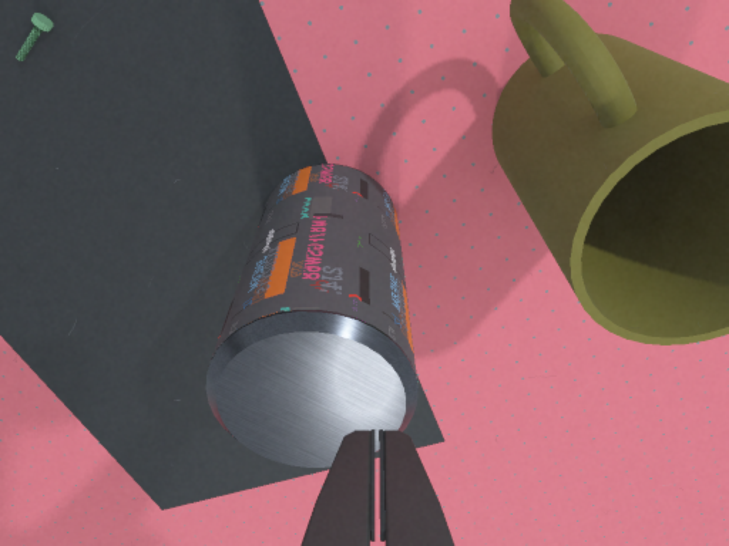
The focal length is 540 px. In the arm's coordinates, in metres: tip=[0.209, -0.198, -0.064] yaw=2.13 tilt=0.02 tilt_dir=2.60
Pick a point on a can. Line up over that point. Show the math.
Can: pixel (318, 323)
Spot straight below the gripper: (374, 354)
Gap right in the picture: about -0.016 m
Gap up in the picture: about 0.010 m
Picture right, in the arm's axes = (cos(yaw), sin(yaw)) = (cos(2.13), sin(2.13)) = (-0.531, 0.848)
Picture up, in the arm's axes = (-sin(yaw), cos(yaw)) = (-0.848, -0.531)
Move = gap right * picture right + gap up * picture up = -0.016 * (-0.531, 0.848) + 0.010 * (-0.848, -0.531) = (0.000, -0.019) m
Target = tip + move = (0.209, -0.198) + (0.000, -0.019) = (0.209, -0.217) m
Length of the move = sqrt(0.000^2 + (-0.019)^2) = 0.019 m
Lined up to begin with (within 0.02 m)? 0.019 < 0.02, so yes
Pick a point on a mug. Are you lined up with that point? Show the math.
Mug: pixel (578, 157)
Spot straight below the gripper: (374, 354)
Gap right in the picture: about 0.060 m
Gap up in the picture: about 0.046 m
Picture right, in the arm's axes = (cos(yaw), sin(yaw)) = (cos(2.13), sin(2.13)) = (-0.531, 0.848)
Picture up, in the arm's axes = (-sin(yaw), cos(yaw)) = (-0.848, -0.531)
Move = gap right * picture right + gap up * picture up = 0.060 * (-0.531, 0.848) + 0.046 * (-0.848, -0.531) = (-0.071, 0.026) m
Target = tip + move = (0.209, -0.198) + (-0.071, 0.026) = (0.138, -0.172) m
Length of the move = sqrt((-0.071)^2 + 0.026^2) = 0.076 m
Lined up (within 0.02 m)? 0.076 >= 0.02, so no
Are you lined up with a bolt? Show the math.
Bolt: pixel (36, 31)
Spot straight below the gripper: (374, 354)
Gap right in the picture: about -0.133 m
Gap up in the picture: about 0.072 m
Picture right, in the arm's axes = (cos(yaw), sin(yaw)) = (cos(2.13), sin(2.13)) = (-0.531, 0.848)
Picture up, in the arm's axes = (-sin(yaw), cos(yaw)) = (-0.848, -0.531)
Move = gap right * picture right + gap up * picture up = -0.133 * (-0.531, 0.848) + 0.072 * (-0.848, -0.531) = (0.010, -0.151) m
Target = tip + move = (0.209, -0.198) + (0.010, -0.151) = (0.219, -0.349) m
Length of the move = sqrt(0.010^2 + (-0.151)^2) = 0.151 m
Lined up (within 0.02 m)? 0.151 >= 0.02, so no
